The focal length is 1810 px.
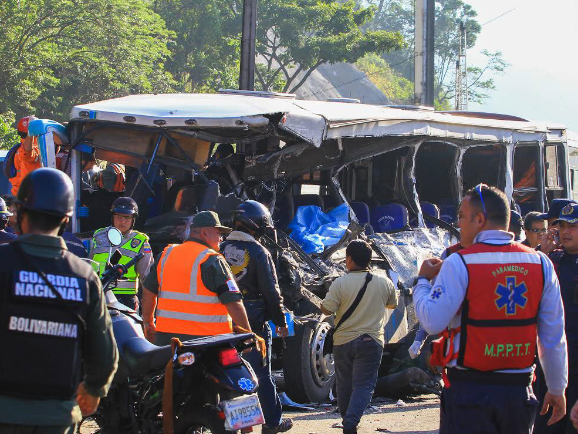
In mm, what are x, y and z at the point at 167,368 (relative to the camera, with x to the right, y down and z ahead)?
(-652, 812, 9731)

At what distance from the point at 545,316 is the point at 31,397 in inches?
113

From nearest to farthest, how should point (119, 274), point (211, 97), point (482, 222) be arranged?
1. point (482, 222)
2. point (119, 274)
3. point (211, 97)

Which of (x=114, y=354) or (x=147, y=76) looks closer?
(x=114, y=354)

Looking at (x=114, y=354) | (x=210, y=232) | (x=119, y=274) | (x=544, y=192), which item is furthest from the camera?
(x=544, y=192)

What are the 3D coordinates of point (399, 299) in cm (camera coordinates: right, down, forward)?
(125, 92, 2034)

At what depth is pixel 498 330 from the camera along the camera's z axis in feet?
26.2

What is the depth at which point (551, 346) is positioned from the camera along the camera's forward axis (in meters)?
8.44

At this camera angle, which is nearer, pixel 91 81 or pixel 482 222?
pixel 482 222

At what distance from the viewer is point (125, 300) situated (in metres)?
16.3

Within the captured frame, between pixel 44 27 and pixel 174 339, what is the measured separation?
4996cm

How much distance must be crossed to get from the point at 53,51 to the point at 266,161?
135ft

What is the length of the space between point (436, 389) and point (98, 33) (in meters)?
46.6

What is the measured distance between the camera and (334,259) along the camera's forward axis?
64.9 feet

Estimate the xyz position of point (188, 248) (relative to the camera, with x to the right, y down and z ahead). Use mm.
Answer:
(-654, 203, 11819)

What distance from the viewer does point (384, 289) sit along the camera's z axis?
15178 mm

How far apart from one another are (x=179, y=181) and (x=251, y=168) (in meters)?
0.83

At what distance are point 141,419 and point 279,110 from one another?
8191 mm

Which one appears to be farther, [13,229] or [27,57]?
[27,57]

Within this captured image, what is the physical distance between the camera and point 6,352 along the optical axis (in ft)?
20.9

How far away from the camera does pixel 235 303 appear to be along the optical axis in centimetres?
1149

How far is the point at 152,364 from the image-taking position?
10.0m

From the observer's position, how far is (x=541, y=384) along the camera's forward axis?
11.0 m
